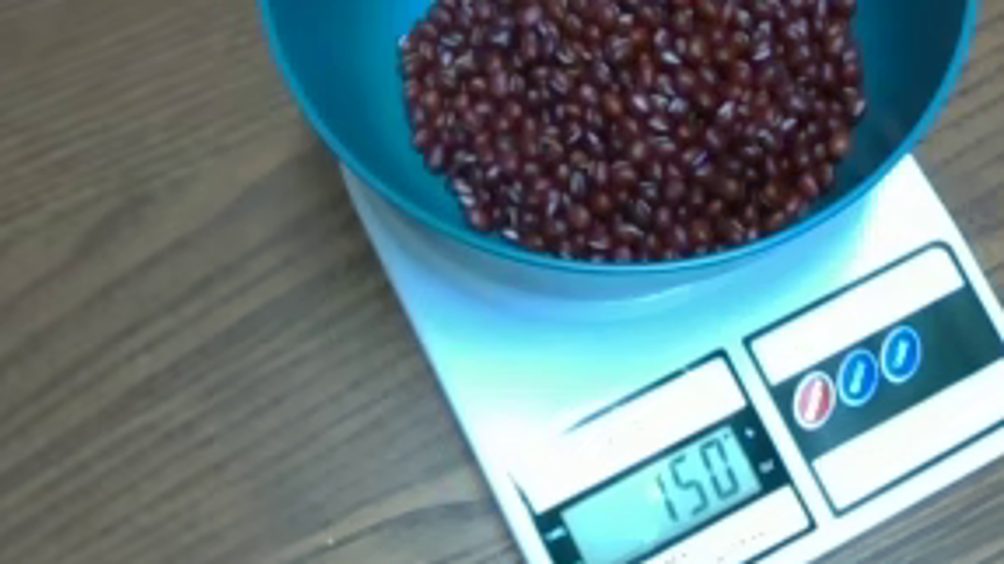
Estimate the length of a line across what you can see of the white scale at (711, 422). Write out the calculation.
Actual span ~ 15.3 cm
Opposite edges: (466, 429), (935, 194)
Apparent span = sqrt((935 - 466)**2 + (429 - 194)**2) = 525 px
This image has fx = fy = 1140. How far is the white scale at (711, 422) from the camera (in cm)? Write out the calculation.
Distance = focal length * actual span / apparent span = 1140 * 15.3 / 525 = 33.2 cm
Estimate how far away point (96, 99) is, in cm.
36.1
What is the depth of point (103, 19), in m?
0.370
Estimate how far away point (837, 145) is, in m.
0.304
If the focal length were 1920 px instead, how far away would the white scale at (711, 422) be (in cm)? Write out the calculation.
Distance = focal length * actual span / apparent span = 1920 * 15.3 / 525 = 56.0 cm
